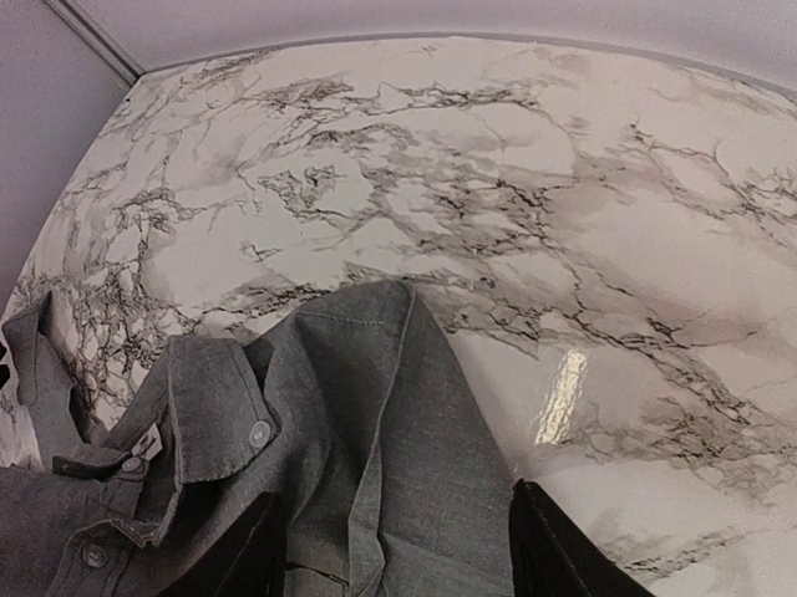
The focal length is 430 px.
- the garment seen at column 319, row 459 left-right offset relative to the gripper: 0.029 metres left
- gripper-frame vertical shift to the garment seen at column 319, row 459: 0.046 metres down
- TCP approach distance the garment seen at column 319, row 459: 0.059 metres
